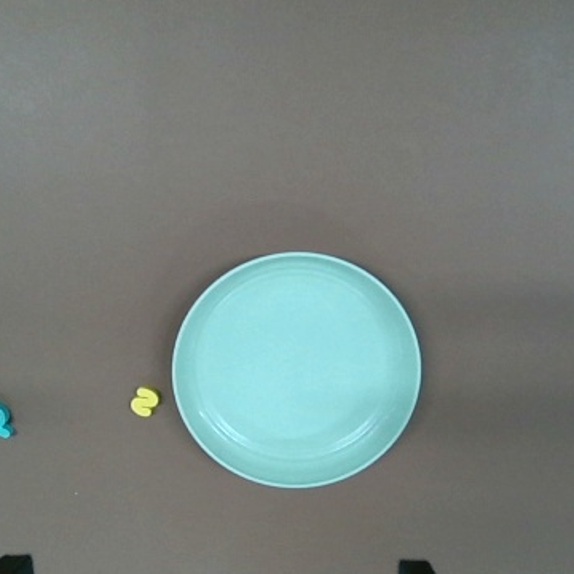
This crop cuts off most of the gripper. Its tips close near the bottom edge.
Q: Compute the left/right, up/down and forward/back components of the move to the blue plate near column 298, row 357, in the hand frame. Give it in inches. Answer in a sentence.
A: The TCP reaches the blue plate near column 298, row 357 after a tool-frame translation of 1.7 inches right, 0.5 inches up and 13.8 inches forward.
